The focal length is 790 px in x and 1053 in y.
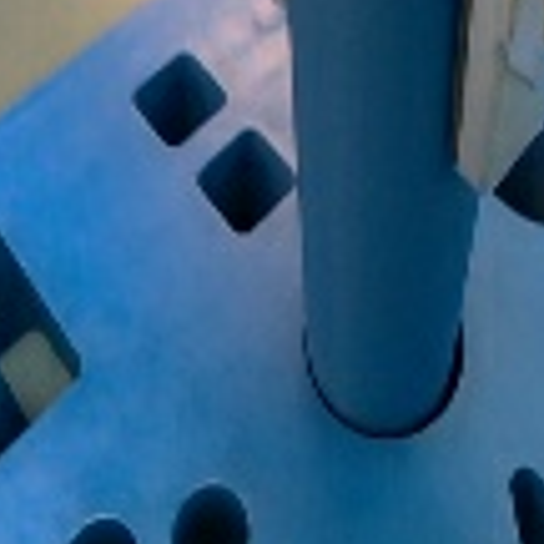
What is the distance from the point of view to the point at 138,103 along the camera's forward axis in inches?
9.90

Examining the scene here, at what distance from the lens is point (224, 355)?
8.34 inches

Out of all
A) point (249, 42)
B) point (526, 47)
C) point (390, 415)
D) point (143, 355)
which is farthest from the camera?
point (249, 42)

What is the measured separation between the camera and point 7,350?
0.878 feet

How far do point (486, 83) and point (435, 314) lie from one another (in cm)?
5.6

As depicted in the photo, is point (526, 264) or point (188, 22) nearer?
point (526, 264)

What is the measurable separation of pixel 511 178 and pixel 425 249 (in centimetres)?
13.5

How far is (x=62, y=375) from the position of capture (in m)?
0.261

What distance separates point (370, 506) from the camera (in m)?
0.194

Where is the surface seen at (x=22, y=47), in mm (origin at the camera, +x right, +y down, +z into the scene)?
(-103, -70, 335)

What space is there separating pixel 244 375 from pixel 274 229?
3.5cm

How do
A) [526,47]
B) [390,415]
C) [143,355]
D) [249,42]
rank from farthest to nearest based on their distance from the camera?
1. [249,42]
2. [143,355]
3. [390,415]
4. [526,47]

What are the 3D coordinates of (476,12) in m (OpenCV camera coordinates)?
(0.029, -0.028, 0.108)

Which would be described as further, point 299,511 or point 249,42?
point 249,42

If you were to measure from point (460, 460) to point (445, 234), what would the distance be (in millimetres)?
67

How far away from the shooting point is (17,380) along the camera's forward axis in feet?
0.865

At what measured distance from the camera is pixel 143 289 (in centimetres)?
22.1

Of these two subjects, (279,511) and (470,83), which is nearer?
(470,83)

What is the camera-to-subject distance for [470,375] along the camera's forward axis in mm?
206

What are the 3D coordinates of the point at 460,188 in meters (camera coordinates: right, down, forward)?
(0.035, -0.011, 0.140)

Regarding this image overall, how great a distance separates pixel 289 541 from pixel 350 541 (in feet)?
0.047

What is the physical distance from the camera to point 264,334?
8.40 inches

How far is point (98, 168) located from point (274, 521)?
96 mm
